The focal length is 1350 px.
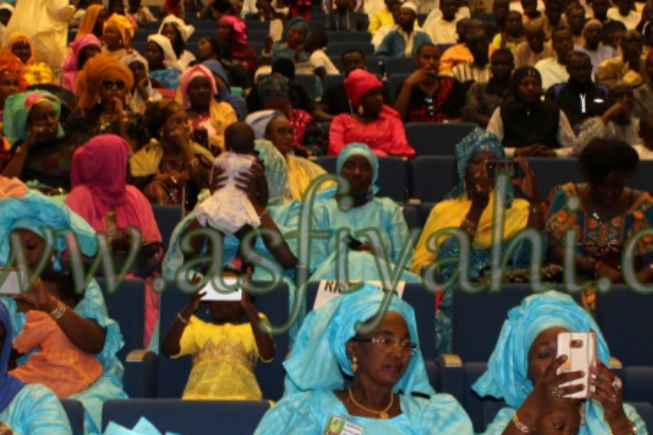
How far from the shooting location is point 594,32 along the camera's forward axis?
1039 centimetres

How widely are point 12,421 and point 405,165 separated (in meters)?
3.99

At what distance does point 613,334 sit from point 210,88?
375 centimetres

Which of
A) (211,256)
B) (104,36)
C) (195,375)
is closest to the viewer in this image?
(195,375)

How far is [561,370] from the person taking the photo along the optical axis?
312 centimetres

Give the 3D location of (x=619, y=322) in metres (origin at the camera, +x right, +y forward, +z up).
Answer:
(1.03, 4.77, -0.37)

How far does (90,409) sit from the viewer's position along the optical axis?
407cm

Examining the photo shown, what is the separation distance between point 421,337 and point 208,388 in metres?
0.91

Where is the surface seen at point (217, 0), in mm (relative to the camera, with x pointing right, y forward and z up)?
(-1071, 13282, 2121)

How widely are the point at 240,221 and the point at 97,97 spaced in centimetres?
209

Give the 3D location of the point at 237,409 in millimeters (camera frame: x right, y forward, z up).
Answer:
(-240, 3623, -519)

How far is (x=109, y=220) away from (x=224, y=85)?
314 centimetres

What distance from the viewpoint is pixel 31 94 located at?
23.0 feet

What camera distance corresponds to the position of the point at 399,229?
582 centimetres

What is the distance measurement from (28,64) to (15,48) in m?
0.34

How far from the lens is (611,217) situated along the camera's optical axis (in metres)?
5.26

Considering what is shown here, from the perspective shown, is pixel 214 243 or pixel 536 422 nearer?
pixel 536 422

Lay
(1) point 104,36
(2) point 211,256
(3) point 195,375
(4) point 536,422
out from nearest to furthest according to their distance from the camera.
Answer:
(4) point 536,422 → (3) point 195,375 → (2) point 211,256 → (1) point 104,36

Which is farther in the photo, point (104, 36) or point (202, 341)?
point (104, 36)

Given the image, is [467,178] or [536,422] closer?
[536,422]

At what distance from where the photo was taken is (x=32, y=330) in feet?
14.3

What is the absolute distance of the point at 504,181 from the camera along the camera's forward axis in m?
5.48

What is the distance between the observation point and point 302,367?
3.43 meters
